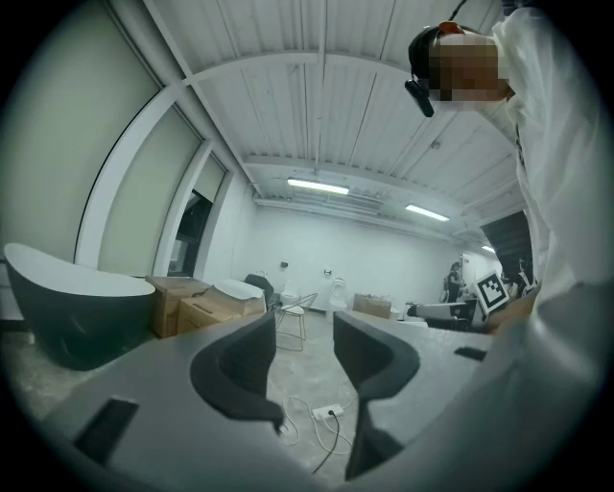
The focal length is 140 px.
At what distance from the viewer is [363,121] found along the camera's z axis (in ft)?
4.581

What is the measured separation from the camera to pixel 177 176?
4.760ft

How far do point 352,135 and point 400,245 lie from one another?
10.229ft

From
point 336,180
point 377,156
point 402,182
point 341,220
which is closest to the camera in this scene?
point 377,156

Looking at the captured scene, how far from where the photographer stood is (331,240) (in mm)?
3649

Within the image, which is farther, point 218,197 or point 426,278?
point 426,278

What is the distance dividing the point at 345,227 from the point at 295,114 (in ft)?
9.121

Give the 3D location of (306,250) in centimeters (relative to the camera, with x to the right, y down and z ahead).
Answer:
(1.0, 13.0, 362.6)

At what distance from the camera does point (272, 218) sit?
380.5 centimetres

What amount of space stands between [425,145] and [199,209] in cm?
363.0

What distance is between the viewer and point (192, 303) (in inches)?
43.65

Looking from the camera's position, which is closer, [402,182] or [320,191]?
[402,182]

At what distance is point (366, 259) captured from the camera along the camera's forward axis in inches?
138.94

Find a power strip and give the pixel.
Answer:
[324,413]

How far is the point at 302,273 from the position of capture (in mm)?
3525

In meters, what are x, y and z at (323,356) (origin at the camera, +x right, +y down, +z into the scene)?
(0.221, 1.383, 1.536)

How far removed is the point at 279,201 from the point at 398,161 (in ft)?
8.743

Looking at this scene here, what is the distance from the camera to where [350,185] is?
2.800m
